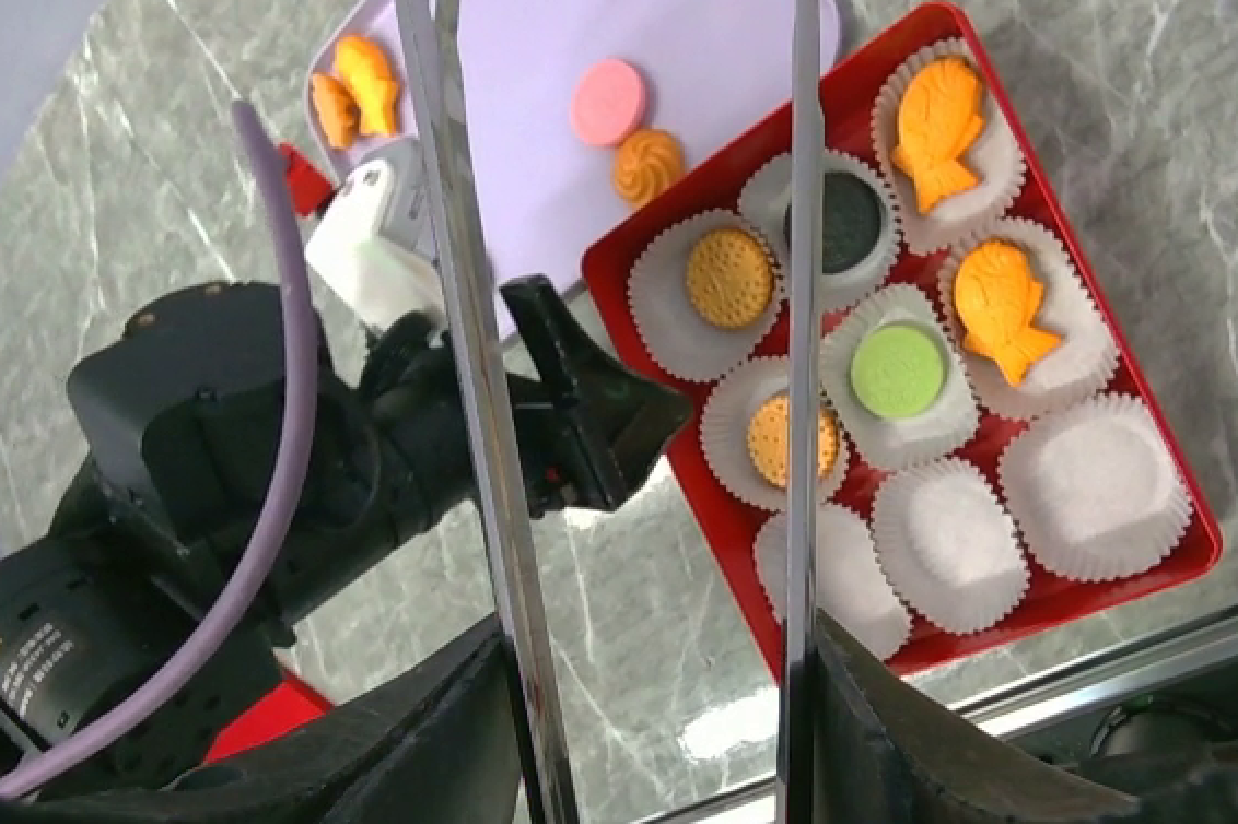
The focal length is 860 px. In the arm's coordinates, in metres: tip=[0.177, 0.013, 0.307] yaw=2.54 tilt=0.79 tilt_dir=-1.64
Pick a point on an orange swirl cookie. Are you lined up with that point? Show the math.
Orange swirl cookie: pixel (648, 162)
Where the gripper would land, going straight down: (974, 435)
Offset right in the image ≈ -0.169 m
Offset up in the image ≈ 0.134 m
Image right, in the arm's axes = (cos(yaw), sin(yaw)) = (cos(2.54), sin(2.54)) = (-0.824, 0.566)
Image up, in the arm's axes = (-sin(yaw), cos(yaw)) = (-0.566, -0.824)
Move = offset right · image right + offset up · image up = -0.169 · (-0.824, 0.566) + 0.134 · (-0.566, -0.824) = (0.063, -0.206) m
Goal = tip + move = (0.177, 0.013) + (0.063, -0.206) = (0.240, -0.193) m
Length of the move = √(0.063² + (-0.206)²) = 0.215 m
Lined up (within 0.02 m)? 0.215 ≥ 0.02, so no
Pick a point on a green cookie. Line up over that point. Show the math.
Green cookie: pixel (897, 368)
Where the gripper would land, going straight down: (974, 435)
Offset right in the image ≈ -0.037 m
Offset up in the image ≈ 0.031 m
Image right, in the arm's axes = (cos(yaw), sin(yaw)) = (cos(2.54), sin(2.54)) = (-0.824, 0.566)
Image up, in the arm's axes = (-sin(yaw), cos(yaw)) = (-0.566, -0.824)
Move = offset right · image right + offset up · image up = -0.037 · (-0.824, 0.566) + 0.031 · (-0.566, -0.824) = (0.013, -0.046) m
Goal = tip + move = (0.177, 0.013) + (0.013, -0.046) = (0.190, -0.033) m
Length of the move = √(0.013² + (-0.046)²) = 0.048 m
Already lined up (within 0.02 m)? 0.048 ≥ 0.02, so no
